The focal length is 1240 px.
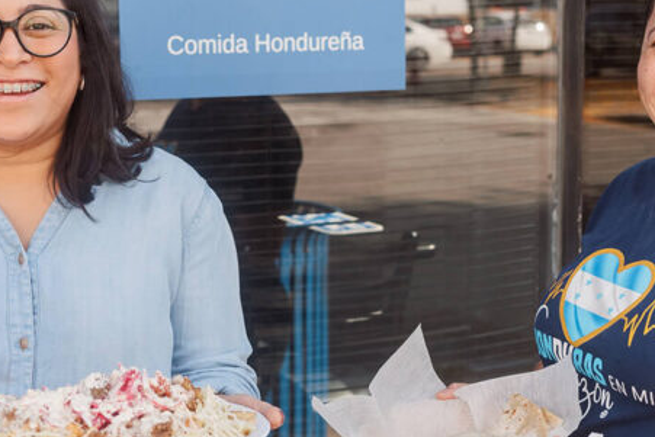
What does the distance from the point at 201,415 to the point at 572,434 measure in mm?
629

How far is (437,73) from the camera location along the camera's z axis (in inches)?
123

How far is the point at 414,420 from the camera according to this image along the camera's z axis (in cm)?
202

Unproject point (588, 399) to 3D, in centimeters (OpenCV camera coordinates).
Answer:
(42, 29, 199)

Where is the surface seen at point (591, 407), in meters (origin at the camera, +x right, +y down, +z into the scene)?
(0.42, 0.30, 1.98)

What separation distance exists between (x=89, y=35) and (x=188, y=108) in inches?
32.5

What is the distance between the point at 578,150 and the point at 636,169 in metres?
1.18

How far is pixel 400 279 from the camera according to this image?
322cm

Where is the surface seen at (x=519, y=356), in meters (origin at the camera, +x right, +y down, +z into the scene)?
(0.52, 0.37, 3.37)

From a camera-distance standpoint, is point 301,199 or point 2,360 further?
point 301,199

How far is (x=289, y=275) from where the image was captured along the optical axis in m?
3.09

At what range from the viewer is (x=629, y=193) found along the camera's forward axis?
82.2 inches

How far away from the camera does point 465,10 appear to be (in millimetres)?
3140

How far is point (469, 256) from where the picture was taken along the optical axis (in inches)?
129

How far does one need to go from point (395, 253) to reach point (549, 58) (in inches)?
25.5

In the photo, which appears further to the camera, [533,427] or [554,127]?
[554,127]

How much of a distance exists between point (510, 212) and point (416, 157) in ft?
1.07

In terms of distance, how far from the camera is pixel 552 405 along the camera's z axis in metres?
1.94

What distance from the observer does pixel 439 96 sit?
3.14 m

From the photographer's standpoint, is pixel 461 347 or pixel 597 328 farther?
pixel 461 347

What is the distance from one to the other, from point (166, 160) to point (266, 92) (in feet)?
2.72
